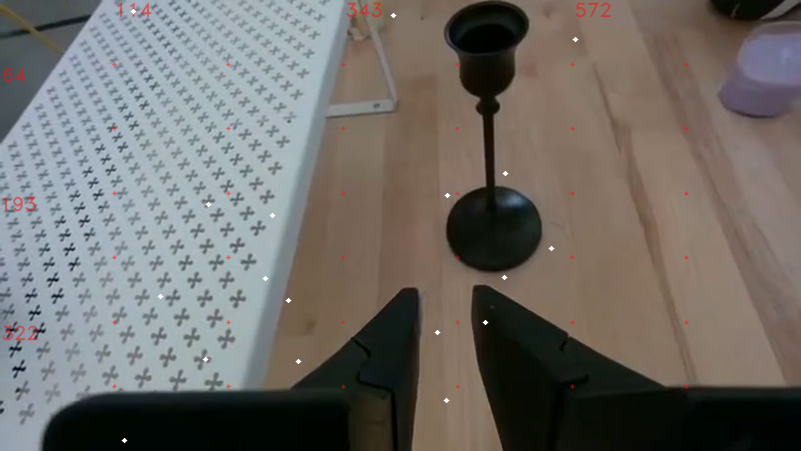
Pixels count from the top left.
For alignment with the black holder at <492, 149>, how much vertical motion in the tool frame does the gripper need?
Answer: 2.1 centimetres up
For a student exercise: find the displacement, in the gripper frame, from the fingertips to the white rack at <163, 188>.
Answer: 13.2 centimetres left, then 0.5 centimetres up, then 10.2 centimetres forward
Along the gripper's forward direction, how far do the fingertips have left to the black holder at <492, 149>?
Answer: 12.4 centimetres
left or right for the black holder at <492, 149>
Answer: right
